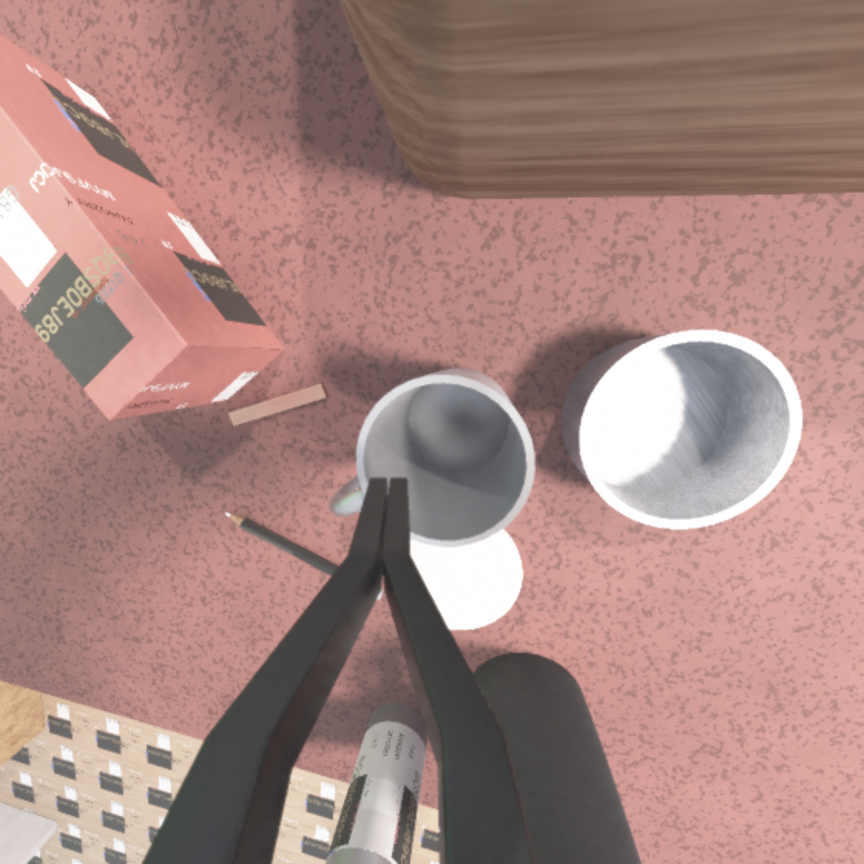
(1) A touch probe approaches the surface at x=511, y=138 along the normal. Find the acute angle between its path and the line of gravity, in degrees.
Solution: 90
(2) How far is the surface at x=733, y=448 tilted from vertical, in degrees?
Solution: 1
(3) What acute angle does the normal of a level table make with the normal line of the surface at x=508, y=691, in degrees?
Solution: 87
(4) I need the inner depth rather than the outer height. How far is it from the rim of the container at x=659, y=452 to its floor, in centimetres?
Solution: 4.2
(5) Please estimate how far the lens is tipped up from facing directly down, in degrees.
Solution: 14
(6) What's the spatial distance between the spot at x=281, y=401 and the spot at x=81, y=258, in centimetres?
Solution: 11.2
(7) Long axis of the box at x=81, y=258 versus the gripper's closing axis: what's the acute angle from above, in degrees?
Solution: 53
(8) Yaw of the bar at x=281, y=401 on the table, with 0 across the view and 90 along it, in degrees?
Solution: 17
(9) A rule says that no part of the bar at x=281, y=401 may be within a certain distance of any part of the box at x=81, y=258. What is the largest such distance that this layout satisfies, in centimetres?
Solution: 0.9
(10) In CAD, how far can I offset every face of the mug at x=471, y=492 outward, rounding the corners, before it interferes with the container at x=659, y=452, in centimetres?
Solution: 2.8
